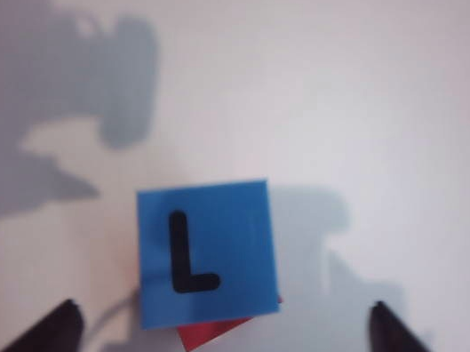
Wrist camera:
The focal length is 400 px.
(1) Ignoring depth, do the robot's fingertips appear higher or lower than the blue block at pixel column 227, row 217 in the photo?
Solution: The robot's fingertips are lower in the photo.
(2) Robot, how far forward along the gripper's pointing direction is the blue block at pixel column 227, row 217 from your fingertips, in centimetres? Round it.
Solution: The axial distance from the jaws to the blue block at pixel column 227, row 217 is 5 centimetres.
